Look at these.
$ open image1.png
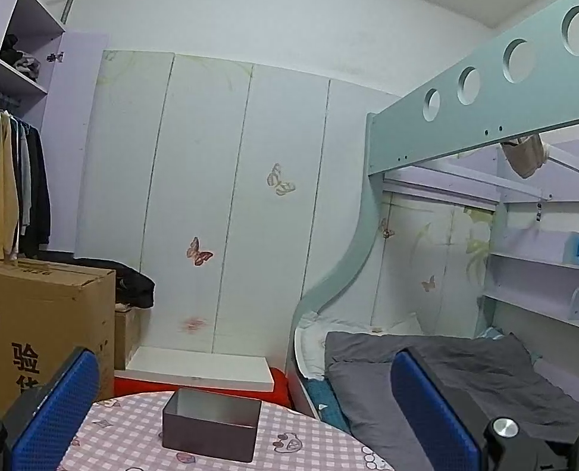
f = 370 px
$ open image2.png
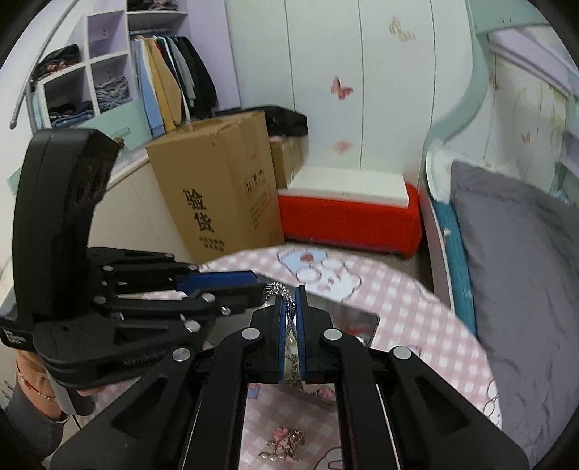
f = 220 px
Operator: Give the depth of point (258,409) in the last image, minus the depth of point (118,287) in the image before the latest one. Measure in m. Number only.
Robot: -1.17
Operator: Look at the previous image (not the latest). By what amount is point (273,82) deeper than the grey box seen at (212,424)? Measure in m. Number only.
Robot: 1.26
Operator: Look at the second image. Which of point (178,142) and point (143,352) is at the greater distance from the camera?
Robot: point (178,142)
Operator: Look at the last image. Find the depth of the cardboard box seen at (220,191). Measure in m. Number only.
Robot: 0.79
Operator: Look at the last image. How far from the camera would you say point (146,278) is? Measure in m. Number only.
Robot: 0.13
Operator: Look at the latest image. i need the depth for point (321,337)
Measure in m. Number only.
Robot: 0.08
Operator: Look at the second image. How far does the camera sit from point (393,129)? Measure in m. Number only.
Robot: 1.05
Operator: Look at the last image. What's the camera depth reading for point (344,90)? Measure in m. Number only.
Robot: 1.00
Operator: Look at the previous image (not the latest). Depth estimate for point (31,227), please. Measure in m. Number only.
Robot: 1.30
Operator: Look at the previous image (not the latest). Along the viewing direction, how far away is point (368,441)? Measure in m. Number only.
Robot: 0.94
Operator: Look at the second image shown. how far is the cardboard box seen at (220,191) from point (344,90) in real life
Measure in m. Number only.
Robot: 0.86
